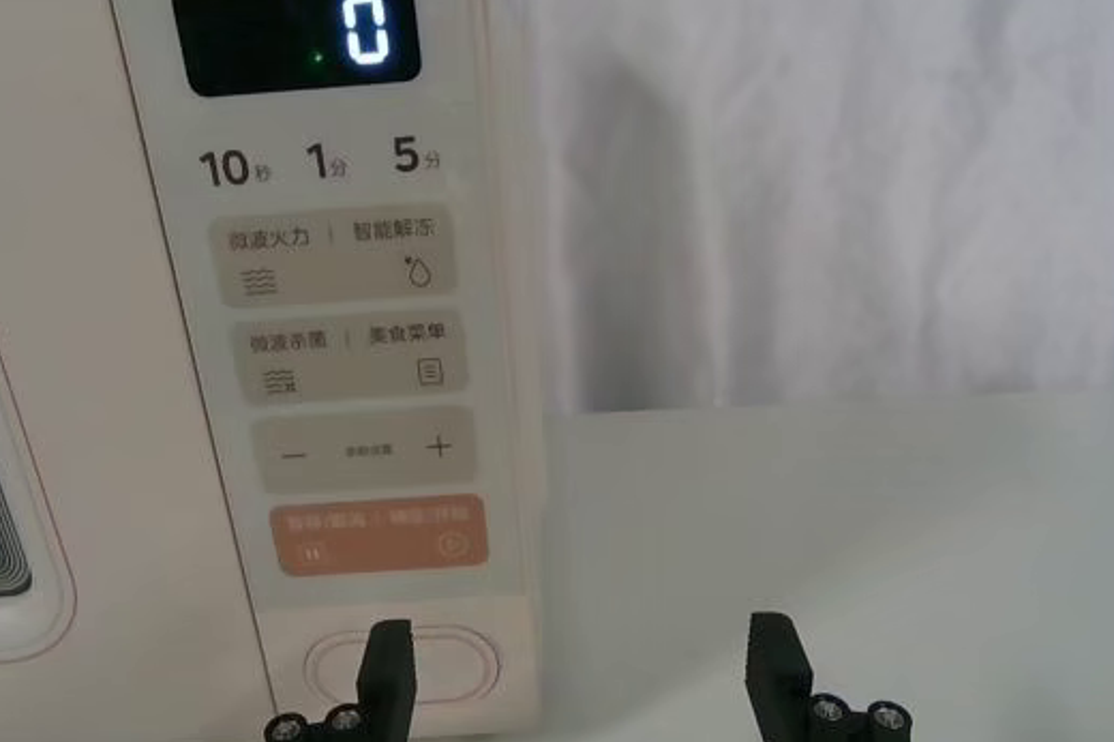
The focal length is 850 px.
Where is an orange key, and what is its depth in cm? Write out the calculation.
Position in the image: (375, 532)
Endpoints: (274, 543), (488, 529)
Size in pixels = √((488 − 274)² + (543 − 529)²) = 214 px
True size ≈ 6.0 cm
Distance = focal length × true size / size in pixels = 850 × 6.0 / 214 = 23.8 cm
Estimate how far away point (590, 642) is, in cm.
32.0
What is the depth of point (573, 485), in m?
0.43
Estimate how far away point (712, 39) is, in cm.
50.4
